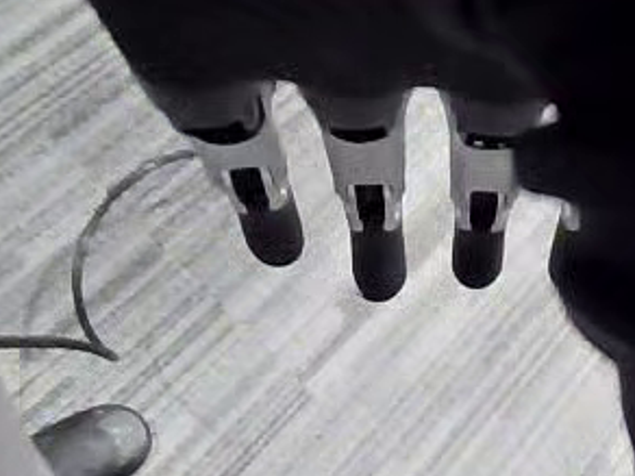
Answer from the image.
**How distant is the surface at (307, 274) from the surface at (494, 177)? Tell me briefly.**
Straight line: 20.4 inches.

**More than 9 inches between the camera and the surface at (494, 177)? True or false?**
false

**Guess how far the surface at (331, 411) is from the lens. Tell me briefly.**
Depth: 25.5 inches.

**9.9 inches: is the surface at (155, 35) farther than that from the camera? True or false?**
false

**What depth would a depth sensor at the camera report for the surface at (177, 77)? Tell me briefly.**
Looks like 4.7 inches.

